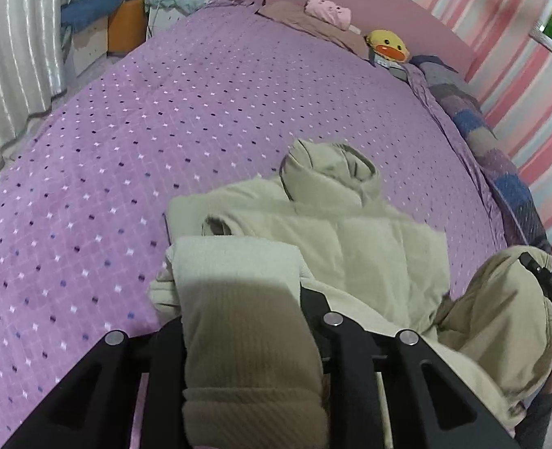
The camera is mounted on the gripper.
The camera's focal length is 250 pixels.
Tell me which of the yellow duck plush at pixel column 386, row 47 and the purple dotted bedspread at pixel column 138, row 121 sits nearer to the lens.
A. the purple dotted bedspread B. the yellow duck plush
A. the purple dotted bedspread
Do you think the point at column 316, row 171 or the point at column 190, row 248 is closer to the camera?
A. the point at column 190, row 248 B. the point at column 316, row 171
A. the point at column 190, row 248
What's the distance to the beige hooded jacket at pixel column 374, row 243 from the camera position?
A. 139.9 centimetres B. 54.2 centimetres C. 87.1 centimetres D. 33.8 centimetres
D. 33.8 centimetres
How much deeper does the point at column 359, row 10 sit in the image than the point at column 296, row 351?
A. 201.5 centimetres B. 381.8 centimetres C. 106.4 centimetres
C. 106.4 centimetres
